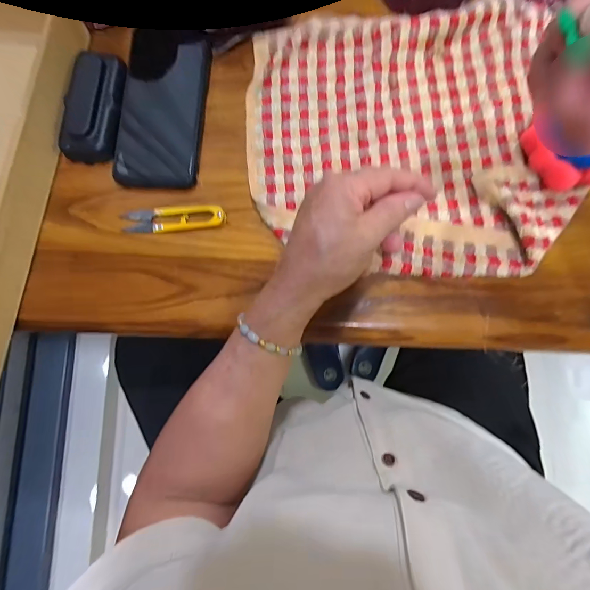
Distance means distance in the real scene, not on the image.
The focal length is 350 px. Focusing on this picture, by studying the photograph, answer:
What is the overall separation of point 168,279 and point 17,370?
3.278 ft

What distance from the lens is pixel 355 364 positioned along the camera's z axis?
1017 mm

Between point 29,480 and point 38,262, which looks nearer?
point 38,262

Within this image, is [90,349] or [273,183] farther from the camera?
[90,349]

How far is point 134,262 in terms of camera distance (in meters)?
0.32

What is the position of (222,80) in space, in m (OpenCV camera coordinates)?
(-0.073, -0.216, 0.352)

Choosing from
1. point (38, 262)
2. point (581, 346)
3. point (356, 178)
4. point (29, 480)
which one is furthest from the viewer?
point (29, 480)

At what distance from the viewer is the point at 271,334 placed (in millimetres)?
244

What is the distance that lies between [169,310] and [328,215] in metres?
0.17

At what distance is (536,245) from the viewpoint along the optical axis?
0.29 metres

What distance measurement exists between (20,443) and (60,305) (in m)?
0.96

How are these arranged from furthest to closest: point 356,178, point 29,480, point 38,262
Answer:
point 29,480
point 38,262
point 356,178

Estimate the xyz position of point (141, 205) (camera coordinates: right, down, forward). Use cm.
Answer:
(-14.5, -8.5, 33.3)

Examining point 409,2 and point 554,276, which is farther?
point 409,2

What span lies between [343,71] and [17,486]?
49.05 inches

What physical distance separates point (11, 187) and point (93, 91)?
0.12 m

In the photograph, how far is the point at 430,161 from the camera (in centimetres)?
32.3

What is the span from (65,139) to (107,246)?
0.352 ft

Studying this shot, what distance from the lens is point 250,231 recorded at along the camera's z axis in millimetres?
324

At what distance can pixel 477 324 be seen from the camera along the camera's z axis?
0.978ft

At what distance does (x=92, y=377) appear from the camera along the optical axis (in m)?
1.08

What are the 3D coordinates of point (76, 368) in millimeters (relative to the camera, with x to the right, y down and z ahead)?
(-638, 214, 1025)

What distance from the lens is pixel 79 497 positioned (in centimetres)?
104.6
